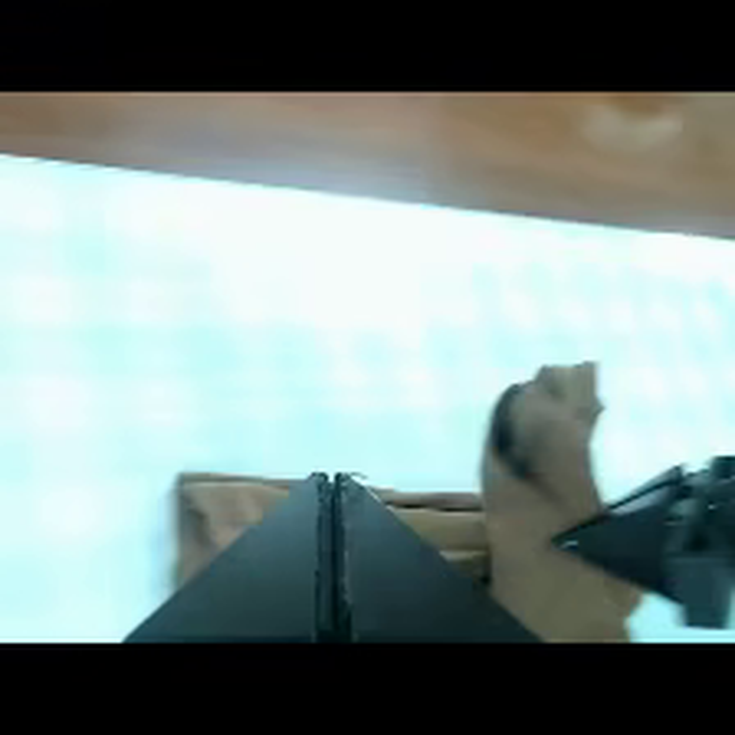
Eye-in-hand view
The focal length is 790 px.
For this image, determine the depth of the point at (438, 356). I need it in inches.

28.4

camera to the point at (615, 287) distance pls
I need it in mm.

899

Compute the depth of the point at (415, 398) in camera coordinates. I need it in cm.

68.7

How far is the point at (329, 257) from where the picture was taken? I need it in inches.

27.8

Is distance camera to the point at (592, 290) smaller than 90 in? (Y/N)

Y.

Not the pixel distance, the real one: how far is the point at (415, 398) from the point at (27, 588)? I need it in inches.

13.7

